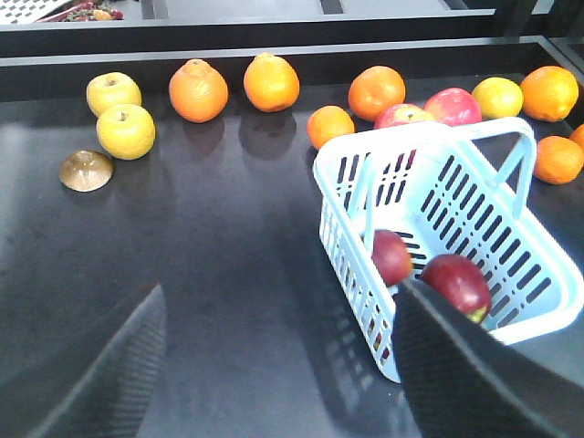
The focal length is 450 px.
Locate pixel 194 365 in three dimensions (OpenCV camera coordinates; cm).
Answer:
(-9.3, 17.9, 48.8)

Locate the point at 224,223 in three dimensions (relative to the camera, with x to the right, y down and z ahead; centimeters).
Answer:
(-7.7, 3.2, 61.5)

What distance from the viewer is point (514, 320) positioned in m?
0.477

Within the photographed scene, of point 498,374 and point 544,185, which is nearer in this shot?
point 498,374

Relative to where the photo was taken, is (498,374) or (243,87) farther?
(243,87)

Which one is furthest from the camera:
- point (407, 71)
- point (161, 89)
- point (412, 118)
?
point (407, 71)

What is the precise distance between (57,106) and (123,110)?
0.174 meters

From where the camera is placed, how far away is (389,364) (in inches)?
18.19

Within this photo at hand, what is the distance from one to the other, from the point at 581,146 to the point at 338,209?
48.6 cm

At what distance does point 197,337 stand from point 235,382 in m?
0.067

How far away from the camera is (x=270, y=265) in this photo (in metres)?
0.577

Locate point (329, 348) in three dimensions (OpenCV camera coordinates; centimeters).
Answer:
(5.5, 16.8, 51.1)

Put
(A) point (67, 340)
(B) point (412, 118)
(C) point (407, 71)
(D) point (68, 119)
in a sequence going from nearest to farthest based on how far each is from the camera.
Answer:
(A) point (67, 340)
(B) point (412, 118)
(D) point (68, 119)
(C) point (407, 71)

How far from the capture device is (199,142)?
2.349 ft

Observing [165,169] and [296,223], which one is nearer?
[296,223]

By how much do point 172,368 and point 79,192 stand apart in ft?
0.958

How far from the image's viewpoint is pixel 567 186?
0.699m

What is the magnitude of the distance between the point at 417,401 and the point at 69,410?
0.074 m

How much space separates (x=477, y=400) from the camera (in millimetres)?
76

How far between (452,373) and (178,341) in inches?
18.13

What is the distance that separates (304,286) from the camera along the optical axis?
56.0 cm

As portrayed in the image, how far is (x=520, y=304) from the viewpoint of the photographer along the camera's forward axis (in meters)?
0.478

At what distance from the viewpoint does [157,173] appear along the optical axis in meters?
0.665
